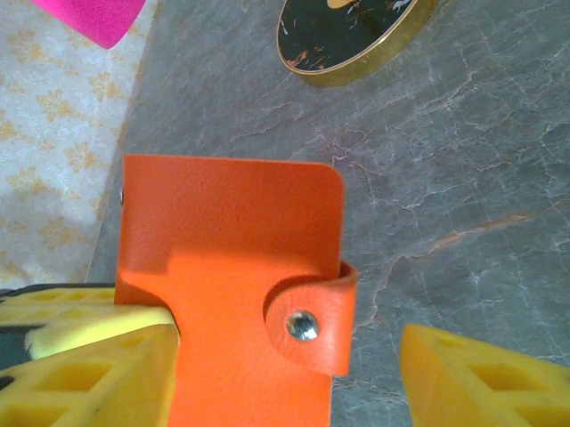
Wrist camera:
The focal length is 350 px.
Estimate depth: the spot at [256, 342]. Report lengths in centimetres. It's about 11.4 cm away.
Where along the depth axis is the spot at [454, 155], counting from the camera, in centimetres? Maybe 21.0 cm.
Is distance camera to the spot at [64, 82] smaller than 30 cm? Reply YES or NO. NO.
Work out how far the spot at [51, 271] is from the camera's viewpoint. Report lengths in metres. Roughly 0.581 m from the viewpoint.
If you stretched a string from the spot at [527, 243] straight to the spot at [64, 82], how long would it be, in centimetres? Approximately 70.8 cm.
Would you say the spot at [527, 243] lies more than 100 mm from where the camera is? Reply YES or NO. YES.
